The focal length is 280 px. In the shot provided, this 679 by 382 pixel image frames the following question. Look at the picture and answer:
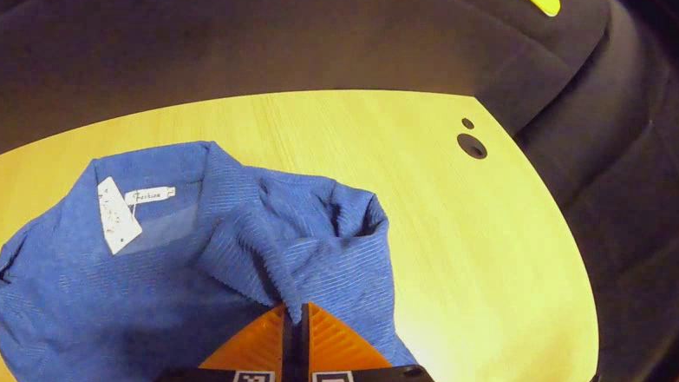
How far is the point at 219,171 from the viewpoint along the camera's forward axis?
22.4cm

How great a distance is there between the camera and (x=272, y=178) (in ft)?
0.788

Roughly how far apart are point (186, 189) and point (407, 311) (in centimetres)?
24.5

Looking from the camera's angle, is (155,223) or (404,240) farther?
(404,240)

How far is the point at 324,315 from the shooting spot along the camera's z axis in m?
0.124

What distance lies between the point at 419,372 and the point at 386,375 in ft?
0.040

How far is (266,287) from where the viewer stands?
160 mm

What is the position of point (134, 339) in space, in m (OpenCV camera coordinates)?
(-0.144, 0.122, 0.132)

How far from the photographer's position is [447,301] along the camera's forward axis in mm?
255

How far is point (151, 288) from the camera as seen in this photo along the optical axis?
0.534 feet

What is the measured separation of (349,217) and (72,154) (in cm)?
35.2

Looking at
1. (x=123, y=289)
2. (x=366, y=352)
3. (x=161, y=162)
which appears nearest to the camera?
(x=366, y=352)

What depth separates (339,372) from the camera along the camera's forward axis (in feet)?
0.235

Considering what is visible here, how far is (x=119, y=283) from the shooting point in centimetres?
15.6

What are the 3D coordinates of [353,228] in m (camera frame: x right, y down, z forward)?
(0.012, 0.036, 0.232)

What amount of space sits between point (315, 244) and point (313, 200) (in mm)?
60

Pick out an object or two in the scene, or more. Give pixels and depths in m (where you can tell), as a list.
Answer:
- yellow wooden table [486,255]: 0.302 m
- white neck label [117,214]
- blue shirt [121,299]: 0.149 m

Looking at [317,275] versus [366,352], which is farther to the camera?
[317,275]
